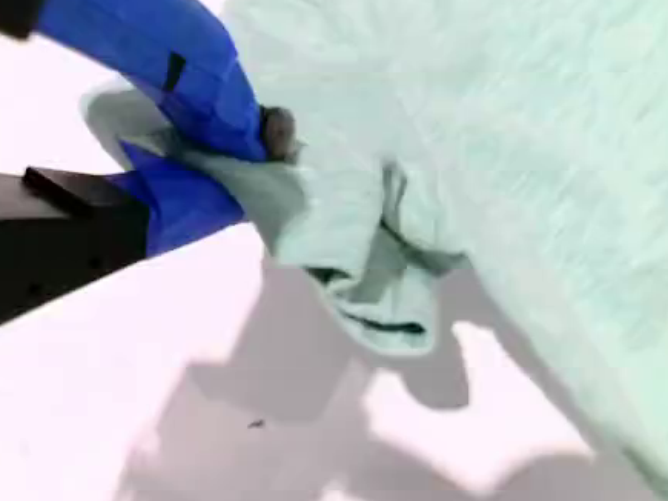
Input: Find the distance between the surface at (413, 458) and the camera.
A: 20.6 centimetres B: 14.4 centimetres
Output: B
Input: What is the direct line distance between the surface at (26, 82) and the surface at (413, 458)?
A: 42.6 centimetres B: 13.0 centimetres C: 28.7 centimetres D: 19.4 centimetres
Output: D
Input: How far from the camera would you say the surface at (272, 398) is?
A: 33.5 centimetres B: 16.5 centimetres
Output: B
Input: camera to the surface at (195, 486) distance pls
A: 10.0 centimetres B: 17.6 centimetres
Output: B
Input: How far into the scene is the surface at (458, 438), counting from the camera?
A: 5.2 centimetres B: 13.9 centimetres C: 3.2 centimetres D: 8.5 centimetres
Output: B
Input: how far away is the surface at (267, 432) from the camera in this shot
A: 16.5 centimetres B: 5.9 centimetres C: 11.7 centimetres D: 8.3 centimetres
Output: A
